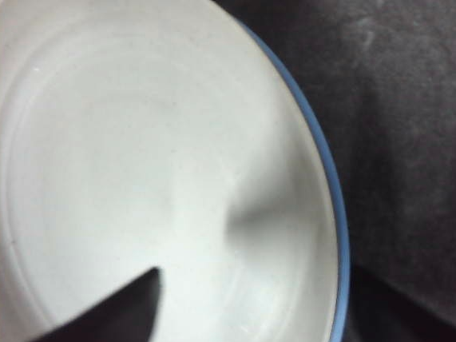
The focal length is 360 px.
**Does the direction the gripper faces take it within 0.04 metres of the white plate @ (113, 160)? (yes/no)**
No.

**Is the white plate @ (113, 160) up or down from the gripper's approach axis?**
Up.

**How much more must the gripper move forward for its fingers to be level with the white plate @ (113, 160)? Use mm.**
58 millimetres forward.

